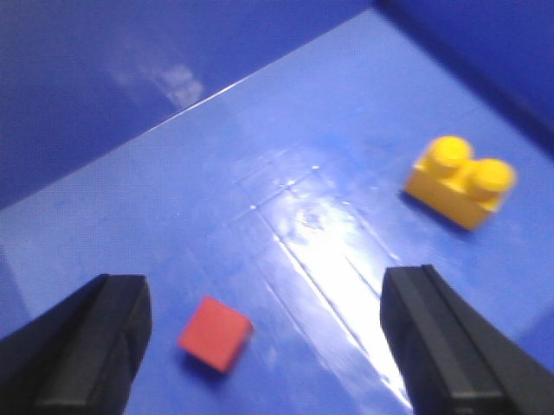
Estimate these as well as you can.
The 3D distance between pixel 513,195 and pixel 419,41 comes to 18.4 cm.
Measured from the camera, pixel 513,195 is 35.1 cm away.
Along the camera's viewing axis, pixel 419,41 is 43.6 cm out.
